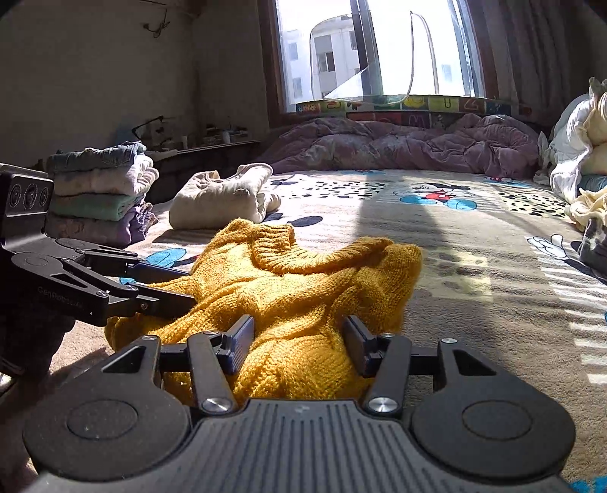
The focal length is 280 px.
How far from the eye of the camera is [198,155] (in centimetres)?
158.4

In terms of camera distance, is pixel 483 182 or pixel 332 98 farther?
pixel 332 98

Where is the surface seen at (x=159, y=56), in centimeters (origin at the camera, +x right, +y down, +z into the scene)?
(-110.3, -157.3, 160.3)

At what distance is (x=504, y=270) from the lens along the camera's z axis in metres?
0.267

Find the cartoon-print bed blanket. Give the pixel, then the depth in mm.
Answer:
(473,246), 335 mm

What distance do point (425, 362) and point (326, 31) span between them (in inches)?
81.78

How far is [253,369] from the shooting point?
108 mm

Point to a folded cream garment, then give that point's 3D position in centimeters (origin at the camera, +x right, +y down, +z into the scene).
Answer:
(220, 197), at (-14.9, -11.1, 50.7)

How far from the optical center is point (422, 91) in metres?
1.329

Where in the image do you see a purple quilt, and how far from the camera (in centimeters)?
(398, 148), 125.0 centimeters

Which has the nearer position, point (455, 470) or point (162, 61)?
point (455, 470)

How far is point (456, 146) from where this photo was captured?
1.159m

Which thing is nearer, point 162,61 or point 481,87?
point 481,87

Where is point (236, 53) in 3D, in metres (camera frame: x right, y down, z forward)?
(-0.484, -1.563, 1.729)

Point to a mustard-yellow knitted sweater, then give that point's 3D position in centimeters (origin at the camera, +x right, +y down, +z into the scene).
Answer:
(303, 280), at (0.2, 1.5, 17.6)

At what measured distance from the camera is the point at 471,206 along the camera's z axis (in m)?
0.531

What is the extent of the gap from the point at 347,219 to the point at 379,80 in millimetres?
1484

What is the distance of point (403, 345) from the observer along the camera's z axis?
0.290ft

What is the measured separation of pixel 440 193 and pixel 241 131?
5.172 feet

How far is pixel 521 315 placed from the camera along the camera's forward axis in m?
0.190

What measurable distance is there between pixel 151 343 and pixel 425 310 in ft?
0.706
